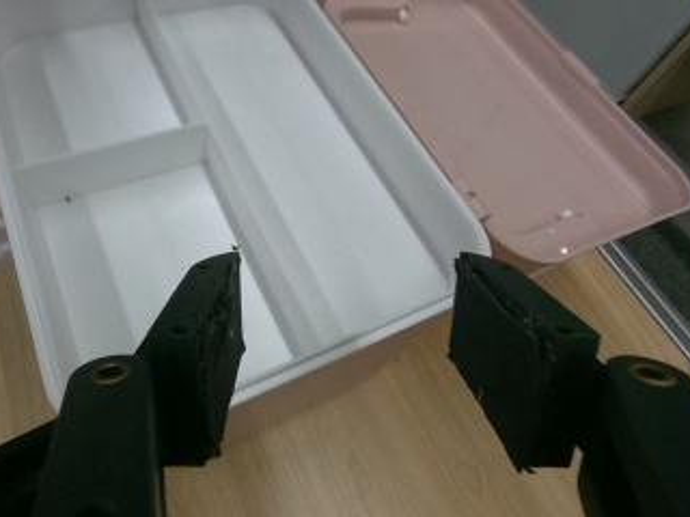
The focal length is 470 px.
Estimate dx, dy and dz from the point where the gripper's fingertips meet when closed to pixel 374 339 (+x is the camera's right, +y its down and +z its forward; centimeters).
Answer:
(1.0, 2.0, 4.2)

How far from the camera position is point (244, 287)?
7.11 inches

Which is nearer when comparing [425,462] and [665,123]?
[425,462]

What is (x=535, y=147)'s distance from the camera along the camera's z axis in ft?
0.928

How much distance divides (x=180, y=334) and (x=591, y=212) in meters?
0.251

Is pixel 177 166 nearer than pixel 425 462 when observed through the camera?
Yes

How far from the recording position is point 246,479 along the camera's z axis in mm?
239

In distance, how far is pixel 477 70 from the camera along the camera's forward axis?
1.019 feet

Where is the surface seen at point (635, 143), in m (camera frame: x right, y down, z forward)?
(0.167, -0.067, 0.283)

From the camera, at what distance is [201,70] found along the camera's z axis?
23.0 cm

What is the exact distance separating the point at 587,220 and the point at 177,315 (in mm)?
240

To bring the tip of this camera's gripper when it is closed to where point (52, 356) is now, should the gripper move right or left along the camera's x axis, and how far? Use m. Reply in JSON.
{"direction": "left", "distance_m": 0.085}

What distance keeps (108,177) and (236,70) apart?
0.092 m

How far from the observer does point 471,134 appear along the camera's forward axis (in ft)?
0.912

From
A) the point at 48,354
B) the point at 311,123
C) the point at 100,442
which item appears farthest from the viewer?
the point at 311,123

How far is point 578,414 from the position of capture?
75 millimetres

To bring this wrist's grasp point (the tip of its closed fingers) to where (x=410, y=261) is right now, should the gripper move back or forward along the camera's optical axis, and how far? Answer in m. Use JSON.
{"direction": "forward", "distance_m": 0.087}

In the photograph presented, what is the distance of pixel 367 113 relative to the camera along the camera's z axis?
0.219 m

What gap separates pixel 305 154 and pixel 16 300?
0.190 metres

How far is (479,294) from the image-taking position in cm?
9.0

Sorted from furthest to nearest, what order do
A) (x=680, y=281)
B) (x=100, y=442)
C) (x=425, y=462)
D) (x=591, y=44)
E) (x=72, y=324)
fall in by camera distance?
(x=591, y=44), (x=680, y=281), (x=425, y=462), (x=72, y=324), (x=100, y=442)

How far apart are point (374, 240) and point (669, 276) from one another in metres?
1.228

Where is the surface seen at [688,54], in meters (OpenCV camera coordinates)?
(0.867, -0.517, 1.254)

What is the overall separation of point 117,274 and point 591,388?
0.515 feet

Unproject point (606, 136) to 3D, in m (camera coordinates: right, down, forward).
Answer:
(0.156, -0.073, 0.292)

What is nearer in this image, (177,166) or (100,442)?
(100,442)

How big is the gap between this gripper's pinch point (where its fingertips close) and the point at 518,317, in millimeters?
44
